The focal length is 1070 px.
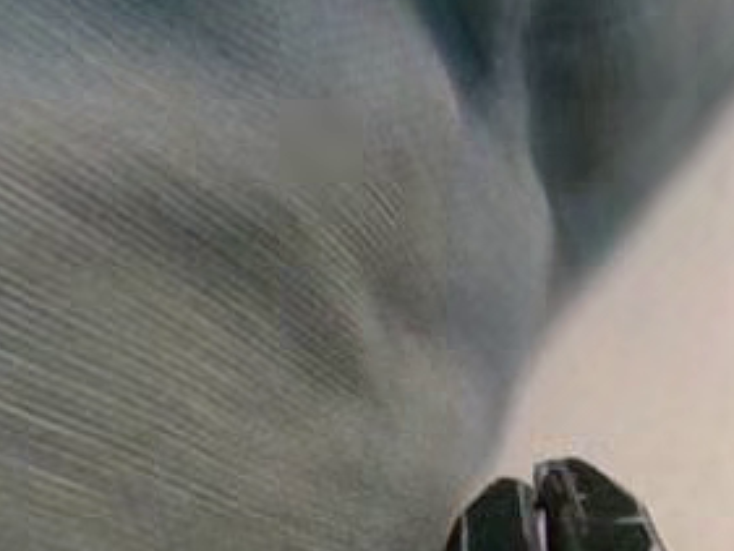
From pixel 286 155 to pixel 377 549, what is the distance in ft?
0.12

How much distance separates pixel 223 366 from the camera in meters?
0.09

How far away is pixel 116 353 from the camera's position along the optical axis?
0.261 feet

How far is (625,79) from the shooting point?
122mm

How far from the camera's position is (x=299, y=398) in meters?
0.09

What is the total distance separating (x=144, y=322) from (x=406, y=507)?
0.03 meters

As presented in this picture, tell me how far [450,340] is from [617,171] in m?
0.04

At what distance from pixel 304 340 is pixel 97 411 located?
0.062 feet

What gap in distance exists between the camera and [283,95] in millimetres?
89

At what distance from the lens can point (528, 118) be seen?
11.5 cm

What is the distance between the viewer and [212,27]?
85mm

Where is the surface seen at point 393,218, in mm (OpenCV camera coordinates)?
(2, -5, 98)

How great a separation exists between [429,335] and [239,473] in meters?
0.03

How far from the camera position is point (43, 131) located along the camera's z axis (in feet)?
0.26

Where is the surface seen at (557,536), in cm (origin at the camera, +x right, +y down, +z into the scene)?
(1.5, 2.1, 8.3)

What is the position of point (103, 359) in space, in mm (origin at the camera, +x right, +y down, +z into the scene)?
(-19, 6, 79)

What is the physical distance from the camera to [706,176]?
0.14 m
